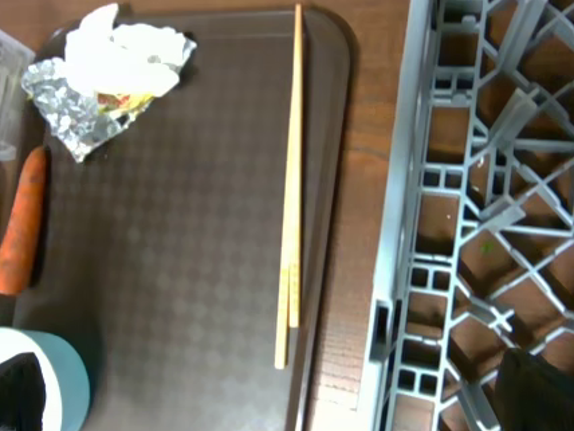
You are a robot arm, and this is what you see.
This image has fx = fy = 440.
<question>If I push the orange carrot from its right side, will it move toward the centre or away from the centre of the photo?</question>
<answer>away from the centre</answer>
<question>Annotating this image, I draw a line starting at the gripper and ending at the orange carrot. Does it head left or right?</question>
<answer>left</answer>
